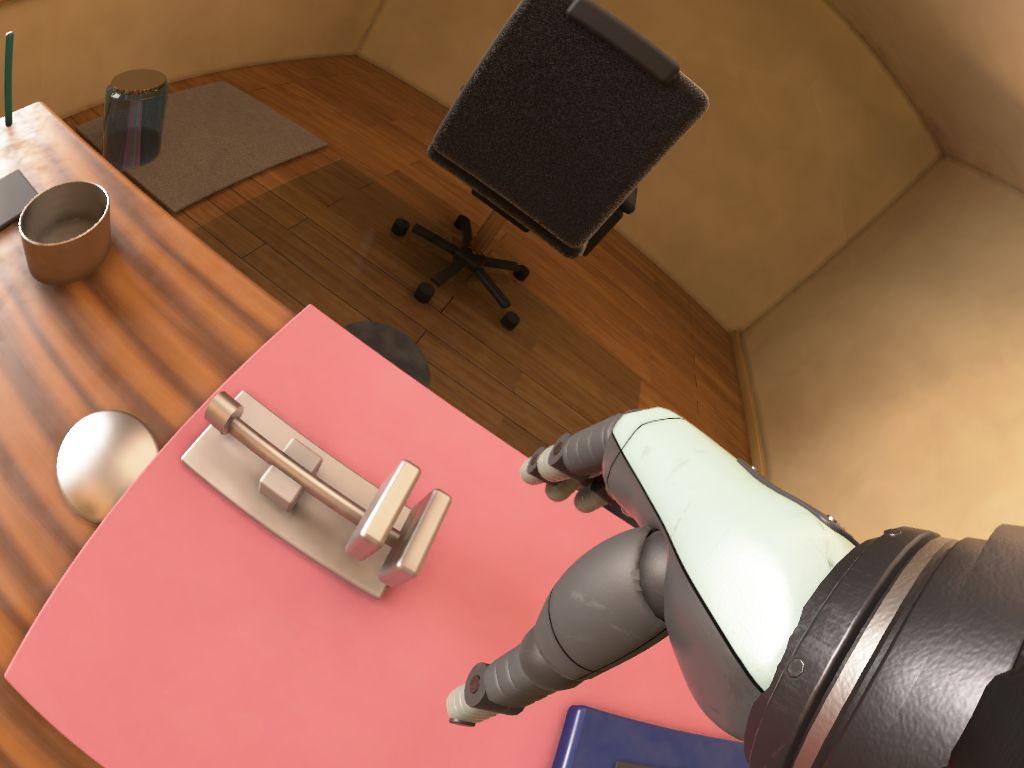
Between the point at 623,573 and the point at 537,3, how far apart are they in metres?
1.312

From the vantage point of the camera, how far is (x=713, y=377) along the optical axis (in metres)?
2.907

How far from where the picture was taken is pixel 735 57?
2.268 m

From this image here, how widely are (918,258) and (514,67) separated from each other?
2923 millimetres

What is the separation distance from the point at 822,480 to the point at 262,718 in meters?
2.654

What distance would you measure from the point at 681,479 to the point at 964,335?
9.160 ft

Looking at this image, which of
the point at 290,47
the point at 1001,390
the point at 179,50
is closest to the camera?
the point at 1001,390

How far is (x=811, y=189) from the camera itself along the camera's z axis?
267.3 cm

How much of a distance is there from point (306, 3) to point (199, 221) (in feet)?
6.891

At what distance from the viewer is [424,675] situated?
0.299m

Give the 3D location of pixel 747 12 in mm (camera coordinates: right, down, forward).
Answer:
(1667, -2629, 2007)

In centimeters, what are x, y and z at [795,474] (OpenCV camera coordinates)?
(170.0, 54.3, 222.8)

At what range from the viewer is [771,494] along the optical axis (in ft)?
0.265

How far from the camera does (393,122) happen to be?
2472 millimetres

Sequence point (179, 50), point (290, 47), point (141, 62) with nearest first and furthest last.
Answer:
point (141, 62), point (179, 50), point (290, 47)

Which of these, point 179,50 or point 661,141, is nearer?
point 661,141

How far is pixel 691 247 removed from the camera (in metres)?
3.338

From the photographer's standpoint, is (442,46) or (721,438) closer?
(721,438)

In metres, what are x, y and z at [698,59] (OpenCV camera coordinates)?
(1.345, -2.340, 2.374)

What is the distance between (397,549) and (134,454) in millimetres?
232

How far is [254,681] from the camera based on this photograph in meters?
0.226

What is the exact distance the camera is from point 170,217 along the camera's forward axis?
393 millimetres
